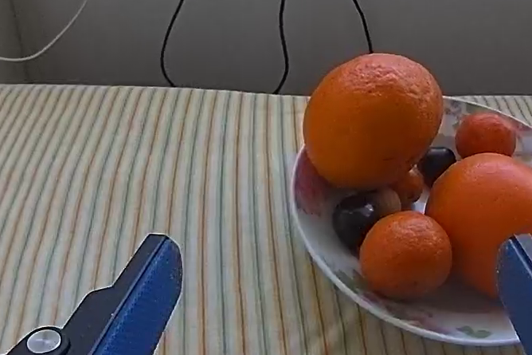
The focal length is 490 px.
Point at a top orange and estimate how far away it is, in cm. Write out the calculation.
Location: (373, 120)
Edge pixels: (303, 121), (441, 121)
Size in the image = 441 − 303 = 138 px
Physical size ≈ 6.6 cm
Depth = focal length × physical size ÷ size in the image = 490 × 6.6 ÷ 138 = 23.4 cm
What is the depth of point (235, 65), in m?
0.505
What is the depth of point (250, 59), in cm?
50.3
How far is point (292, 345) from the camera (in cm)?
20.3
